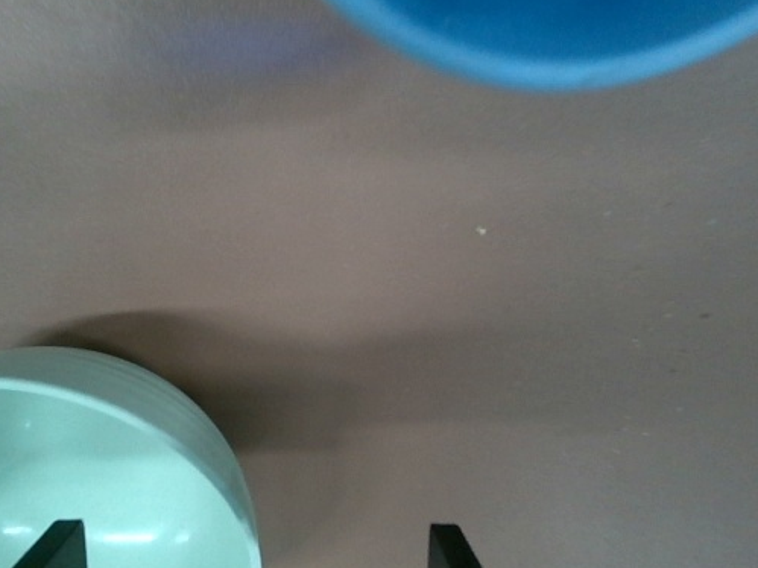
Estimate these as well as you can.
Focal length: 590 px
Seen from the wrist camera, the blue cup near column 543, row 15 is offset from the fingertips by 2in right.
